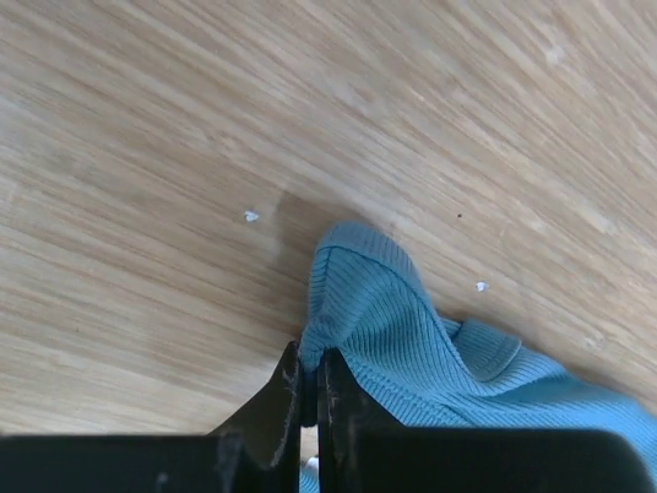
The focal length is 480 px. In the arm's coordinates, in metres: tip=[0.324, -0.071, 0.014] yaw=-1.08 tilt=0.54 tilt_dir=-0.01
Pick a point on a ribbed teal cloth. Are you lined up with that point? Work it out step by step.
Ribbed teal cloth: at (436, 370)
Going straight down, the gripper lands at: (309, 348)
Offset right in the picture ~ 0.037 m
Offset up in the picture ~ -0.004 m
Picture right, in the arm's axes = (cos(yaw), sin(yaw)) = (cos(-1.08), sin(-1.08)) = (0.471, -0.882)
Picture up, in the arm's axes = (-sin(yaw), cos(yaw)) = (0.882, 0.471)
Move = offset right * picture right + offset up * picture up = 0.037 * (0.471, -0.882) + (-0.004) * (0.882, 0.471) = (0.014, -0.035) m
Goal = tip + move = (0.324, -0.071) + (0.014, -0.035) = (0.338, -0.106) m
Length of the move = sqrt(0.014**2 + (-0.035)**2) = 0.038 m
Lined up (within 0.02 m)? 0.038 >= 0.02, so no
